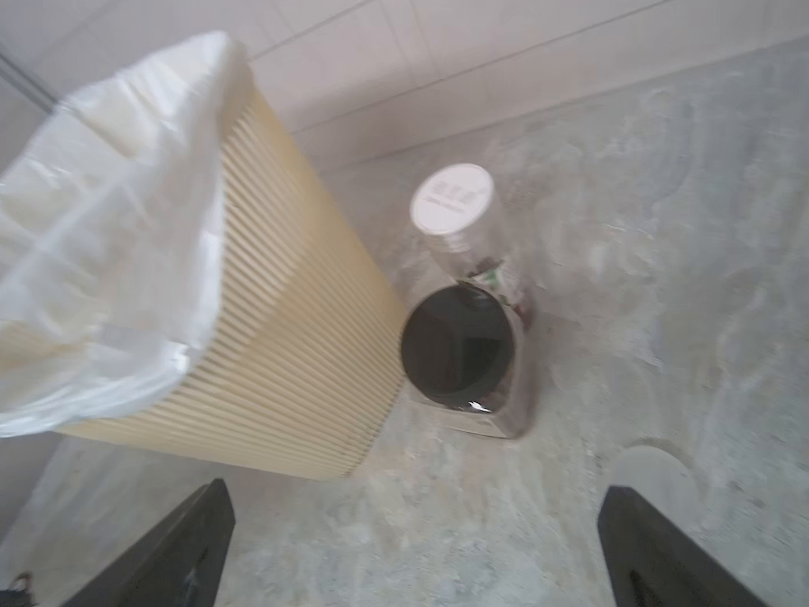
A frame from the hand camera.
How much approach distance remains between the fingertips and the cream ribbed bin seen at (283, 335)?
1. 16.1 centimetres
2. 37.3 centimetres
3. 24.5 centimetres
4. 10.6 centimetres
1
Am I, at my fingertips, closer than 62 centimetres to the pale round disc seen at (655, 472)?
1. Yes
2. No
1
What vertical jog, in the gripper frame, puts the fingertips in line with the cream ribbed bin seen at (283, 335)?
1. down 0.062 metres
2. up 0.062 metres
1
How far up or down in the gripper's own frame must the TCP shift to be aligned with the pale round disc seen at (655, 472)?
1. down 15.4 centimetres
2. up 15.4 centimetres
1
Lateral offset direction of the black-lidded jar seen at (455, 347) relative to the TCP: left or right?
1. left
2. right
2
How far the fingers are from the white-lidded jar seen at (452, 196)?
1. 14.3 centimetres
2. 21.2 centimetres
2
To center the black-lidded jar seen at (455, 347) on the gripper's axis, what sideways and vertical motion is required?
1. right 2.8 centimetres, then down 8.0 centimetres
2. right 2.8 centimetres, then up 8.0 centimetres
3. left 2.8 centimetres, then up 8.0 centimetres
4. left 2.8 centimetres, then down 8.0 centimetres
1
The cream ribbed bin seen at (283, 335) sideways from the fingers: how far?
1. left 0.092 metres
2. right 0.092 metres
1
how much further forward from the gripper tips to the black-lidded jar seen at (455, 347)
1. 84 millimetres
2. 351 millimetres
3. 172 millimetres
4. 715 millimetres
3
